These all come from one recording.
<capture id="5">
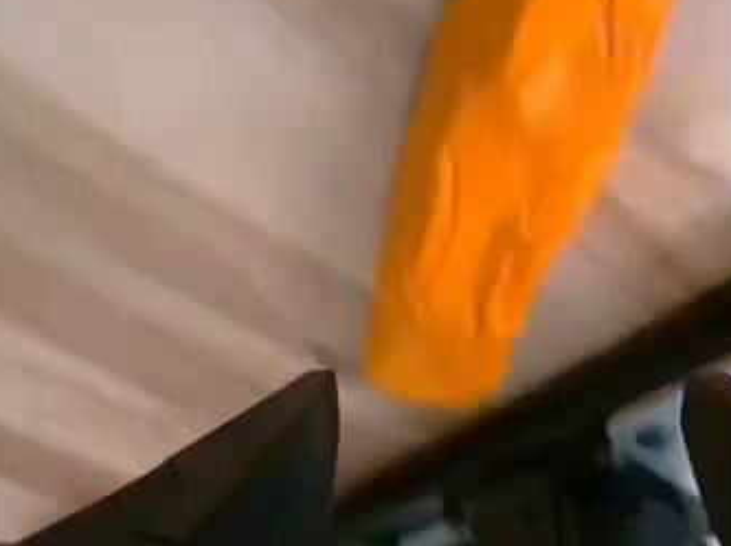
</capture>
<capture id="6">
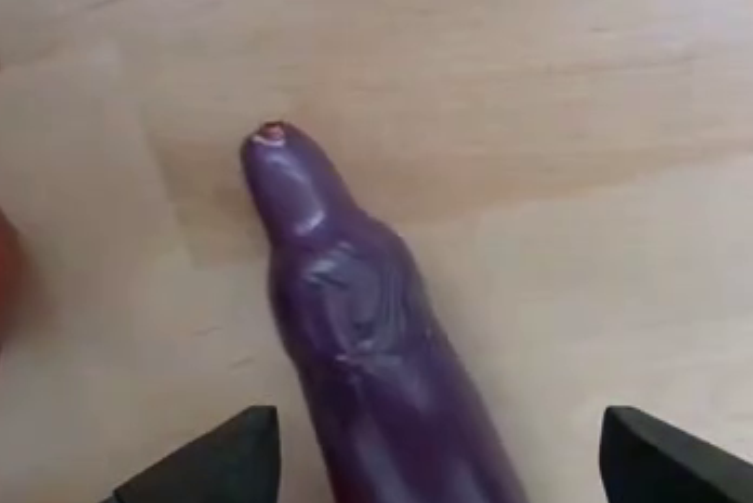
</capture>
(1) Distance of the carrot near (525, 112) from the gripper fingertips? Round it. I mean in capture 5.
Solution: 5 cm
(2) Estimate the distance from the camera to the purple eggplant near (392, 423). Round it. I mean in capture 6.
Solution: 12 cm
